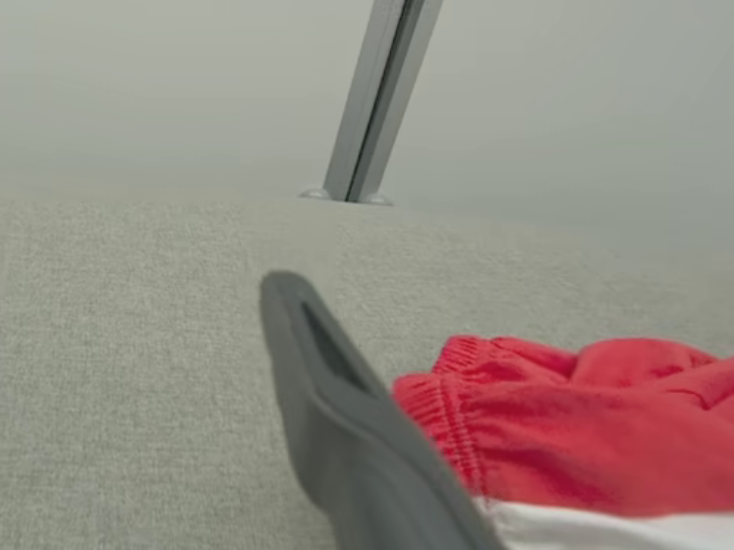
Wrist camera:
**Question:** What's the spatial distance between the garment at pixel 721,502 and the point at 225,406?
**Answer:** 157 mm

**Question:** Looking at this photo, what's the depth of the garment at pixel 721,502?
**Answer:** 216 mm

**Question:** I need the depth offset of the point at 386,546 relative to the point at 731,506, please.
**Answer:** -147 mm

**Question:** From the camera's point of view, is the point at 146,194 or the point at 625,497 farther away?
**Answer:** the point at 146,194

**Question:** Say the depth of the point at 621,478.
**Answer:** 208 mm

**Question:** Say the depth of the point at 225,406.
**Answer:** 284 mm

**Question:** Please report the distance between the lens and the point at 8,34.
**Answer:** 631 mm

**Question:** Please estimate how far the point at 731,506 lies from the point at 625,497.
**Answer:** 29 mm

